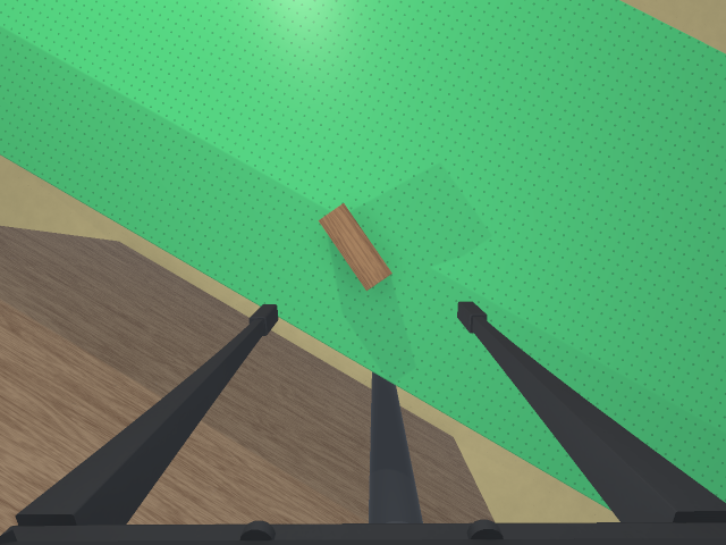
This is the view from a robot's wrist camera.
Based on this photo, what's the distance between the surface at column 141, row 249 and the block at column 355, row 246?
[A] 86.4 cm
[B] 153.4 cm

B

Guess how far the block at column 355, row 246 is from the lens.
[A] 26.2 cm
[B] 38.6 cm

B

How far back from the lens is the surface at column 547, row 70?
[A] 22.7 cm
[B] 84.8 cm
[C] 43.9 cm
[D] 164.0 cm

C

